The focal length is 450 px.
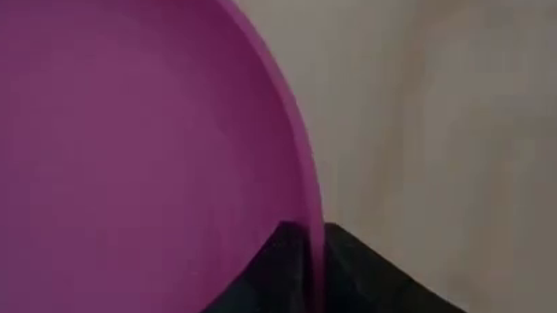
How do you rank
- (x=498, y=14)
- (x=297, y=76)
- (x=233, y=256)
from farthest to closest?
(x=498, y=14) → (x=297, y=76) → (x=233, y=256)

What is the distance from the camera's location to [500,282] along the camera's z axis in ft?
0.769

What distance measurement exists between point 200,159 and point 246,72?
0.097 feet

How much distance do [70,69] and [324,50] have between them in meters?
0.115

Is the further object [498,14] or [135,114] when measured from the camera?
[498,14]

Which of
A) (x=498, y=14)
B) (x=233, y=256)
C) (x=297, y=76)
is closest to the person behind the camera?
(x=233, y=256)

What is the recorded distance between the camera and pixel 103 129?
14.1 centimetres

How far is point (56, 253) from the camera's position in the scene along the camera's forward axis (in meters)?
0.138

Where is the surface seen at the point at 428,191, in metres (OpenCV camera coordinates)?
(0.076, 0.018, 0.224)

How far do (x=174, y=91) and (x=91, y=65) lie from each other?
0.098 feet

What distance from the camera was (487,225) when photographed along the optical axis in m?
0.236

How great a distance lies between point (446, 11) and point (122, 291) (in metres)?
0.213

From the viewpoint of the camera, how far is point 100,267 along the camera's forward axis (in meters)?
0.136

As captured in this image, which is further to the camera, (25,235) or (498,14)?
(498,14)

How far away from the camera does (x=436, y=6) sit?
24.1cm

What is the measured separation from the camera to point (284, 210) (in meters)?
0.121

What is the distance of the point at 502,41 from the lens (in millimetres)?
255

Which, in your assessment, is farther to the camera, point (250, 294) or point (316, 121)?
point (316, 121)

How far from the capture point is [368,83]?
0.718 ft

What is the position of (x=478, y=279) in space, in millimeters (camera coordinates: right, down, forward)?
(104, 64, 230)

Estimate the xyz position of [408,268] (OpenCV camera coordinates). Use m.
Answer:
(0.063, 0.055, 0.215)
